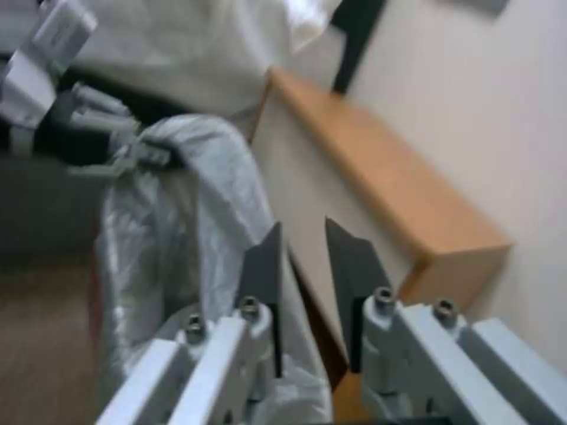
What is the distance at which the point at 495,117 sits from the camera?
0.56 meters

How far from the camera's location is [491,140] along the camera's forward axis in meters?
0.57

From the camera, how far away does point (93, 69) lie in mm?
414

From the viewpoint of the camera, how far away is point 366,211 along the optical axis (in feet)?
1.35

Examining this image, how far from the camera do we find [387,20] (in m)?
0.73

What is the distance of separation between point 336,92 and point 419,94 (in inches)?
8.12

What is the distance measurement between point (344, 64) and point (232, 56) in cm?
34.6

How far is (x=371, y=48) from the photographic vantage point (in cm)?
76.6

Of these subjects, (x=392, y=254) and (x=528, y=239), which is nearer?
(x=392, y=254)

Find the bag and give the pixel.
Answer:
(177, 195)

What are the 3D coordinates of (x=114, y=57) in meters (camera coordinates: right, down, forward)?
(-0.249, -0.172, 0.416)

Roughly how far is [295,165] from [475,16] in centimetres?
44.2

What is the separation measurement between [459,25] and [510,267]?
39.2 centimetres

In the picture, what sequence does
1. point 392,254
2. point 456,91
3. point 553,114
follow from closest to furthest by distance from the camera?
1. point 392,254
2. point 553,114
3. point 456,91

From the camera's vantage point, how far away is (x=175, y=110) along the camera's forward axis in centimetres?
53.4

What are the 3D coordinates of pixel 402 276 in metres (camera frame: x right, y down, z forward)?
(0.154, 0.061, 0.366)

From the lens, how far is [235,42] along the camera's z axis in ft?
1.75

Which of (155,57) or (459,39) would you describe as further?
(459,39)
